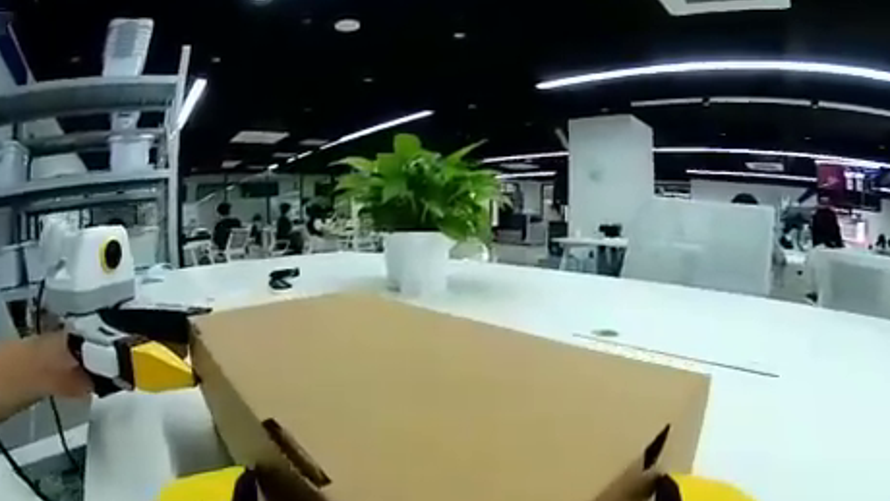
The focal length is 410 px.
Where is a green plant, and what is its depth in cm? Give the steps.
Pixel: (415, 188)
Opposite edges: (412, 231), (423, 150)
Size in pixels = √((423 - 412)² + (231 - 150)²) = 82 px
True size ≈ 17.1 cm
Distance = focal length × true size / size in pixels = 410 × 17.1 / 82 = 85.5 cm
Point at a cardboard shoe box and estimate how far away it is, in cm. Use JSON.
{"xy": [457, 469], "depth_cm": 9.3}
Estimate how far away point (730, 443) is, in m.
0.24
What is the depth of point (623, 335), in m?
0.54
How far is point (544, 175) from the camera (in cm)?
505.7
